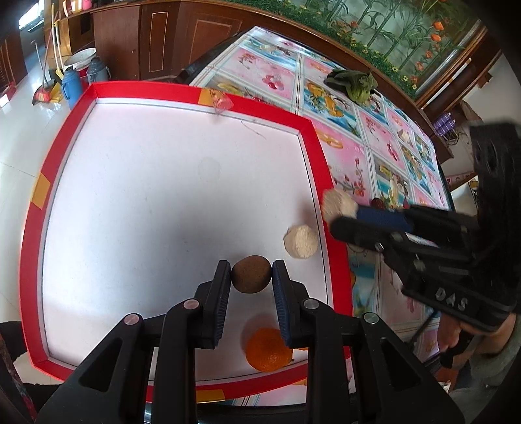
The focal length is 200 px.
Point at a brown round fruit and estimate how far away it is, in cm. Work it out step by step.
Position in the image: (251, 275)
Endpoints: (248, 256), (255, 293)
Apparent span = sqrt((255 - 248)^2 + (293 - 256)^2) = 38 px
True span: about 2.2 cm
Depth = focal length * true span / apparent span = 200 * 2.2 / 38 = 11.6 cm
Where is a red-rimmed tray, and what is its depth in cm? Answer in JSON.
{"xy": [208, 92], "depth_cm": 17.6}
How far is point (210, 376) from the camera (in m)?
0.111
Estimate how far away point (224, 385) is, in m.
0.106
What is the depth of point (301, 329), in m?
0.067
